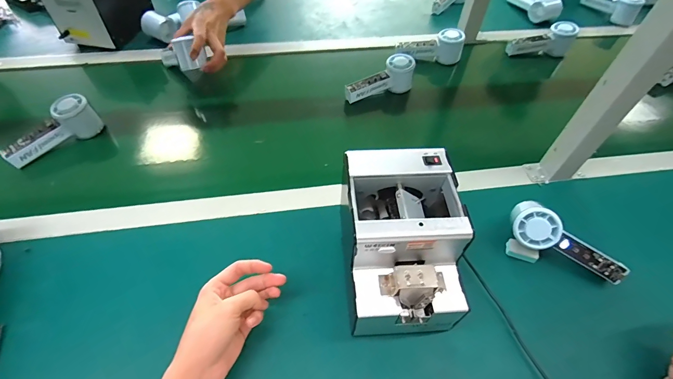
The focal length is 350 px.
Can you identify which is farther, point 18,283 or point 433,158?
point 18,283

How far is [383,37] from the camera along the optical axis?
84.6 cm

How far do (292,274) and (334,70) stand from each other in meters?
0.477

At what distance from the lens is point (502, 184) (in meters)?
0.610

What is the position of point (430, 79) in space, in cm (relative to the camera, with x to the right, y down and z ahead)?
(22.9, -26.6, 84.1)

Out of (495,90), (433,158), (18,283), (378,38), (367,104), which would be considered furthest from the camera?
(495,90)

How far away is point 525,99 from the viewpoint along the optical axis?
1471 millimetres

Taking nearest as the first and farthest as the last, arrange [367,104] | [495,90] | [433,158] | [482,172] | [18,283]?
[433,158] → [18,283] → [482,172] → [367,104] → [495,90]

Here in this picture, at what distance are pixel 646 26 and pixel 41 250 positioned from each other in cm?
83.3

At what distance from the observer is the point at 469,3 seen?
805 millimetres

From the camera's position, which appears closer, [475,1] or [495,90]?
[475,1]

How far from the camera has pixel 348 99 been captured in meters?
0.703

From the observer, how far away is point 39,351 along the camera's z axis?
0.412m

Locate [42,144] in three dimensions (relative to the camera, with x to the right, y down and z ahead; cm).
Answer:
(-49.8, -7.5, 58.6)

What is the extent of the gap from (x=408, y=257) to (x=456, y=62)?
57.2 cm

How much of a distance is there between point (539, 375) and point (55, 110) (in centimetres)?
81.3

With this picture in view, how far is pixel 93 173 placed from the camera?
70.7 centimetres

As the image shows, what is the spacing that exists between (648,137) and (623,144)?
90 millimetres

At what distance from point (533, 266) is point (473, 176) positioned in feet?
0.625

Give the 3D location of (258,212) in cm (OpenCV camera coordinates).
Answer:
(-12.2, 3.5, 54.0)

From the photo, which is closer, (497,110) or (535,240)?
(535,240)

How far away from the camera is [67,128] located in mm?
602

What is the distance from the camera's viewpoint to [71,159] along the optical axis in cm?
64.9
